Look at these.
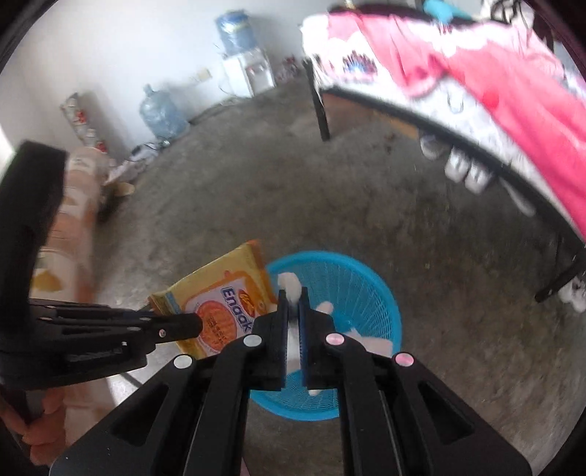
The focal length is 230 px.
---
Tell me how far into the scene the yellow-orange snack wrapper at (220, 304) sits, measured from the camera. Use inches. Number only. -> 6.3
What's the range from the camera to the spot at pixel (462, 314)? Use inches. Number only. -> 16.6
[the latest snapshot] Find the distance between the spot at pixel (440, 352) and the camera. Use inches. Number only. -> 15.5
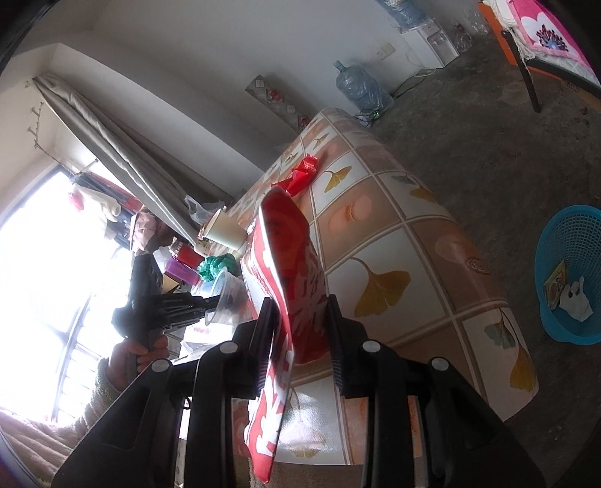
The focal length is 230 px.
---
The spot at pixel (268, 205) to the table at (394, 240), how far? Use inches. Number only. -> 5.1
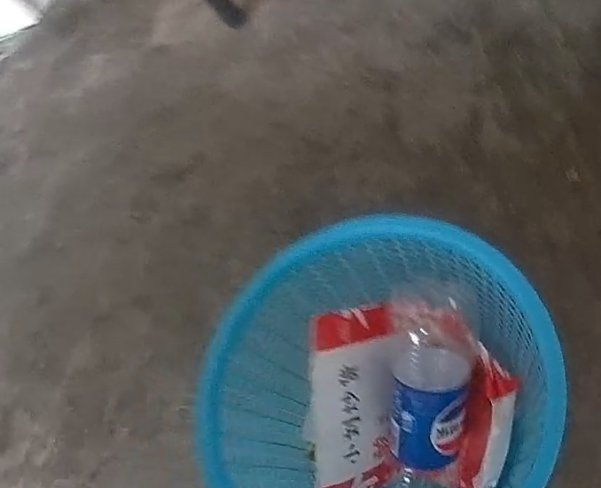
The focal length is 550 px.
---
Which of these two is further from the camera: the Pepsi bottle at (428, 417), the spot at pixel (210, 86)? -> spot at pixel (210, 86)
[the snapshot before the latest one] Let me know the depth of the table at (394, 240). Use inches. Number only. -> 7.4
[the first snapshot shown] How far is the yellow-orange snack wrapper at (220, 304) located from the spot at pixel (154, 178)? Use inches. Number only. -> 50.3
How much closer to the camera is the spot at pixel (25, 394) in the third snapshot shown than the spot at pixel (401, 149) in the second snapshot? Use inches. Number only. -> 9.3
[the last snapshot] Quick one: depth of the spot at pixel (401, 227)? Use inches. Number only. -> 15.1
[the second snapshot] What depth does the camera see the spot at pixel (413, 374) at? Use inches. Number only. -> 2.5
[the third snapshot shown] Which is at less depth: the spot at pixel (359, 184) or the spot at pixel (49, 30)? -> spot at pixel (359, 184)
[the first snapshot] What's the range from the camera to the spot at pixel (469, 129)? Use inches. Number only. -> 13.8
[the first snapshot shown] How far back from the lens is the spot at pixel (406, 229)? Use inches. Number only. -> 23.2
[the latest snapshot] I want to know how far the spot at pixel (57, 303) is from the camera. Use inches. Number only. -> 33.6
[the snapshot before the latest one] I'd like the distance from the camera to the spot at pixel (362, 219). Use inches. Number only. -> 9.2
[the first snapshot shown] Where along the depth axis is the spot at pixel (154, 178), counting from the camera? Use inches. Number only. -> 43.5
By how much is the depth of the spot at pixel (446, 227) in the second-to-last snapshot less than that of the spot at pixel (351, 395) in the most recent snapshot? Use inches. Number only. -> 9.5
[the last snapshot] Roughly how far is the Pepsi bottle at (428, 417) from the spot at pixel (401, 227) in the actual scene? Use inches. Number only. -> 5.6
